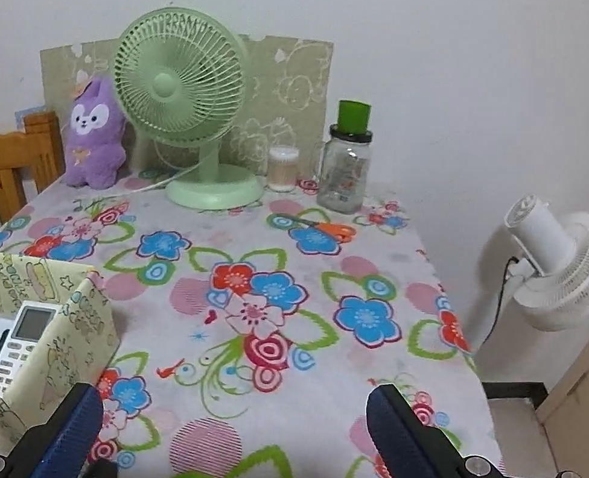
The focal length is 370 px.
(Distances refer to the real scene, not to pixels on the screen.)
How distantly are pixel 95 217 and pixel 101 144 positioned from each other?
0.161 metres

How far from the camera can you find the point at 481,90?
654 millimetres

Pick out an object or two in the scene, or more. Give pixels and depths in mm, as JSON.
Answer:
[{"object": "tablecloth", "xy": [364, 261], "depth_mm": 514}]

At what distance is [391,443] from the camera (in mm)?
87

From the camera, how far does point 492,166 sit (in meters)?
0.734

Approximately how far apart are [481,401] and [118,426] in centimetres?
35.0

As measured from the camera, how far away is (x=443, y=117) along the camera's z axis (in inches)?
27.07

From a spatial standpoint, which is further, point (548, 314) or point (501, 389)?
point (501, 389)

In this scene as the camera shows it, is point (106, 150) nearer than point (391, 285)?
No

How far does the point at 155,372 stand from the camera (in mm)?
309

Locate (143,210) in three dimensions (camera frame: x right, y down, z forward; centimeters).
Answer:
(-24.2, -5.0, 57.1)

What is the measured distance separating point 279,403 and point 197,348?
9.9cm

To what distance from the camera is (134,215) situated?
1.820 feet

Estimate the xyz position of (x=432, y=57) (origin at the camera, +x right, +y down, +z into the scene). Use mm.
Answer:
(278, -355, 628)

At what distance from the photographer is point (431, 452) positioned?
0.072 metres

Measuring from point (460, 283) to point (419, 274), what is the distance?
1.511ft

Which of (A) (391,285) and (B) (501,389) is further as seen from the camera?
(B) (501,389)

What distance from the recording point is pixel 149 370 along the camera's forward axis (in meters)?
0.309
